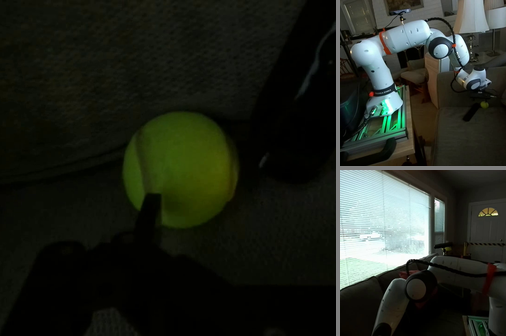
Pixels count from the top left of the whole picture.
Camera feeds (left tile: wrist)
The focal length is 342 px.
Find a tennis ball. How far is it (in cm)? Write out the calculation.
Pixel: (185, 163)
Edge pixels: (135, 208), (223, 132)
Apparent size = √((223 − 135)² + (208 − 132)²) = 116 px
True size ≈ 5.8 cm
Depth = focal length × true size / apparent size = 342 × 5.8 / 116 = 17.1 cm
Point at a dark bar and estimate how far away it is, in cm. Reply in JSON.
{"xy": [334, 89], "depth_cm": 15.4}
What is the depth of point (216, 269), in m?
0.162
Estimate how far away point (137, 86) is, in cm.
17.3
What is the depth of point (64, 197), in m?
0.217
